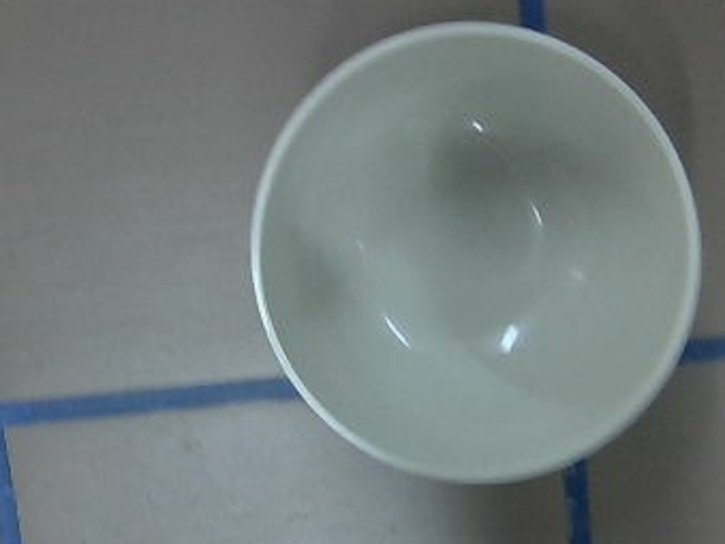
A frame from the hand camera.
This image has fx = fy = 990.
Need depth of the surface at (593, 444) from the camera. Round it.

34 cm

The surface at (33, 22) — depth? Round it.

39 cm

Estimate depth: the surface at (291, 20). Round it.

39 cm

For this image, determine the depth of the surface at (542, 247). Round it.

40 cm

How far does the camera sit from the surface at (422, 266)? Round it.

40 cm

